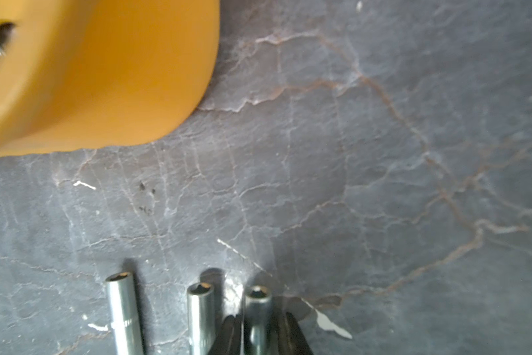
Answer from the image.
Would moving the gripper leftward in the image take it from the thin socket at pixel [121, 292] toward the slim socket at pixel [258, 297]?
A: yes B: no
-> B
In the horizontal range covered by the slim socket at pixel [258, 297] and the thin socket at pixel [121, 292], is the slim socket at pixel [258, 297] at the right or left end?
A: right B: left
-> A
